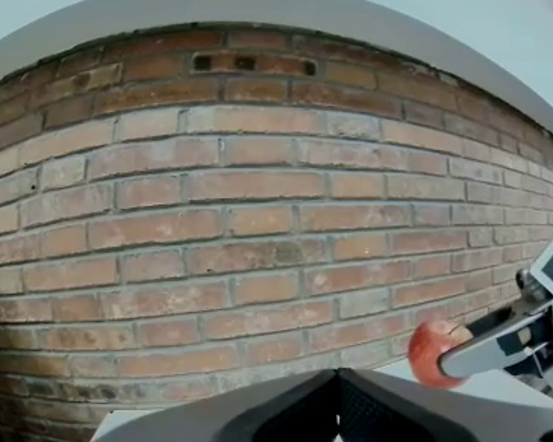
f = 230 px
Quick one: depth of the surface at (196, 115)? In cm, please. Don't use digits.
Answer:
Thirty-nine centimetres.
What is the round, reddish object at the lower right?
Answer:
It is an apple.
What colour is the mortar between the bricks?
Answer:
Light grey
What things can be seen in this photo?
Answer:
A brick wall, an apple, gripper parts and a white surface
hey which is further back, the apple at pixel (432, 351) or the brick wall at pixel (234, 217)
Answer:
The brick wall.
